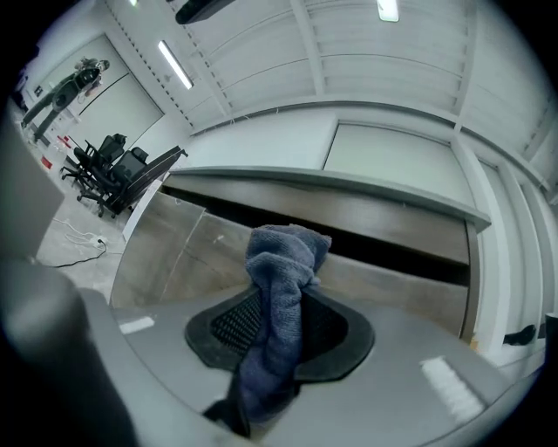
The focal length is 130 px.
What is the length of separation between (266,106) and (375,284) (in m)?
2.500

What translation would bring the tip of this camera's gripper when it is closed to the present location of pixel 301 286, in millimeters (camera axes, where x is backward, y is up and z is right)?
(19, 7, 20)

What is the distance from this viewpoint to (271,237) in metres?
0.100

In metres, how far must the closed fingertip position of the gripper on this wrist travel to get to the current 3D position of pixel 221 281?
0.070

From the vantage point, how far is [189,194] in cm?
25.9

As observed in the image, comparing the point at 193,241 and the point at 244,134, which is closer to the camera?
the point at 193,241

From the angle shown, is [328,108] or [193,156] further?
[193,156]

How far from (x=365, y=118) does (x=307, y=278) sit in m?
1.969

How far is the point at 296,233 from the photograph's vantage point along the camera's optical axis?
10.3 centimetres

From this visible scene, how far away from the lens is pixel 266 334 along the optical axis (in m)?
0.084

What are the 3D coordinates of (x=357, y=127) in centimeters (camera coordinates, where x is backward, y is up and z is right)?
(-123.7, 114.6, 88.5)

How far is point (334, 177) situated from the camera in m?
0.143

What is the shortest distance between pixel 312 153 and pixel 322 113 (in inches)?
35.53

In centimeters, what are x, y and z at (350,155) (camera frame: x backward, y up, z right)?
(-104.8, 61.4, 62.3)

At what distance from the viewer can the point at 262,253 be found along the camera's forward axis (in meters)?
0.097

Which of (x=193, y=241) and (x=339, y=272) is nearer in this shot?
(x=339, y=272)

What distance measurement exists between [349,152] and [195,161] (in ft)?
7.129

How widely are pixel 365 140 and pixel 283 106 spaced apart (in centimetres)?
131.0

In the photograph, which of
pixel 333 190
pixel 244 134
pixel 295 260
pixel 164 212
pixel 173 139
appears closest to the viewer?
pixel 295 260

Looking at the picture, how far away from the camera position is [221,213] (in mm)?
196

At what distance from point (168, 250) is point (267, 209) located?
0.675 ft

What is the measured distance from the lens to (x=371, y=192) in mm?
127

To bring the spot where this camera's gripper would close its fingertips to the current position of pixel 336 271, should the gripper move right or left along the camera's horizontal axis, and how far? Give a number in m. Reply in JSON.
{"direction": "right", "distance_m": 0.054}

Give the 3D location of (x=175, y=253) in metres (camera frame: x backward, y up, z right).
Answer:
(-0.182, -0.053, -0.183)

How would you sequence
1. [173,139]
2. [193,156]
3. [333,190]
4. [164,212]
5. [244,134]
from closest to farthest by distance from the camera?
[333,190] < [164,212] < [244,134] < [193,156] < [173,139]

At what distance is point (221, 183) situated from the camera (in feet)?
0.725

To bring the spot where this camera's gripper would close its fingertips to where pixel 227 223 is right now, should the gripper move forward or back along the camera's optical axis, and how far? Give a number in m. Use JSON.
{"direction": "forward", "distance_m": 0.066}
